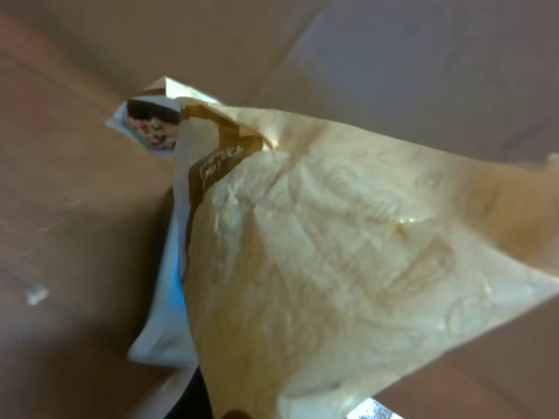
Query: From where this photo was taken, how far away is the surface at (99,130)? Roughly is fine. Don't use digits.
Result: Twenty-nine centimetres.
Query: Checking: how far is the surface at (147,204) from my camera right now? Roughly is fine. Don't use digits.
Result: Twenty-eight centimetres.
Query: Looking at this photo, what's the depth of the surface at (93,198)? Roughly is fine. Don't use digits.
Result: Twenty-six centimetres.
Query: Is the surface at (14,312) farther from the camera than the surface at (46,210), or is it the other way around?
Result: The surface at (46,210).
